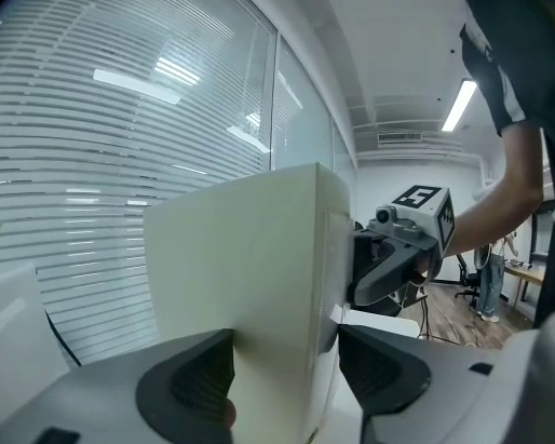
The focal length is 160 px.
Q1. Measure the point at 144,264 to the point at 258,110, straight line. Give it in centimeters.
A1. 73.4cm

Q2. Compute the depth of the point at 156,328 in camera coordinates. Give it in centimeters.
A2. 30.0cm

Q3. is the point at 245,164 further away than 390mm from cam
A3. yes

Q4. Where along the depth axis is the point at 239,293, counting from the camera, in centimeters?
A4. 9.4cm

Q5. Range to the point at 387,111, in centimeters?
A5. 242.8cm

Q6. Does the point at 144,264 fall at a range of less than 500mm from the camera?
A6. yes

